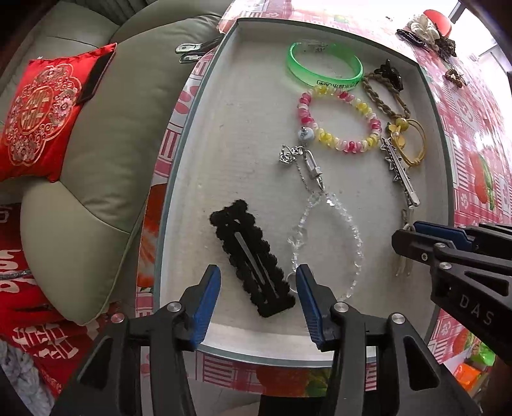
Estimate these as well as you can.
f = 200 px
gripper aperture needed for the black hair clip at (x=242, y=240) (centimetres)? about 2.6 centimetres
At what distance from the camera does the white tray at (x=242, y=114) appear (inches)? about 5.7 inches
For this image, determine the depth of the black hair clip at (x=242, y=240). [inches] about 5.1 inches
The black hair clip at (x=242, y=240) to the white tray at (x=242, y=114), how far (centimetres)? about 10.0 centimetres
